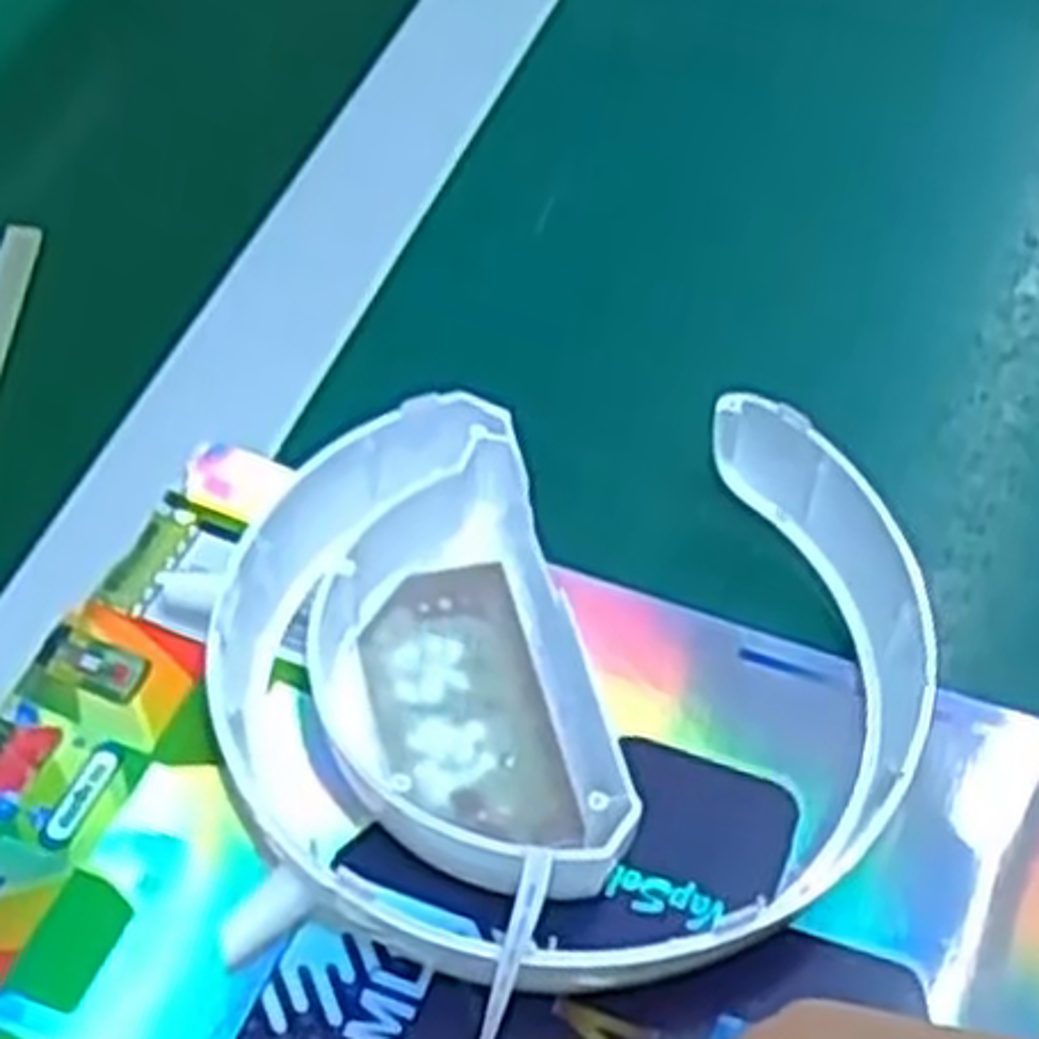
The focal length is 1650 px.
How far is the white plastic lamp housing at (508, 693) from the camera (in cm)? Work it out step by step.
Endpoints: (206, 689), (937, 689)
Actual span ≈ 16.6 cm
Apparent span = 937 - 206 = 731 px
Distance from the camera = focal length · actual span / apparent span = 1650 · 16.6 / 731 = 37.5 cm
